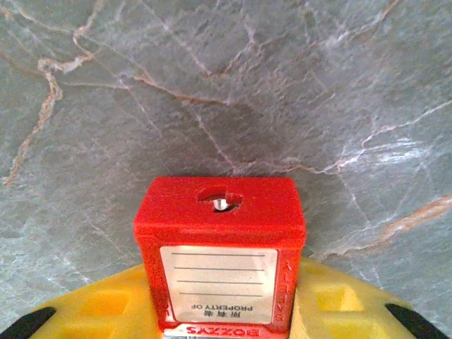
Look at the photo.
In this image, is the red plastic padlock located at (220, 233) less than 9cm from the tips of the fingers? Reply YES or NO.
YES.
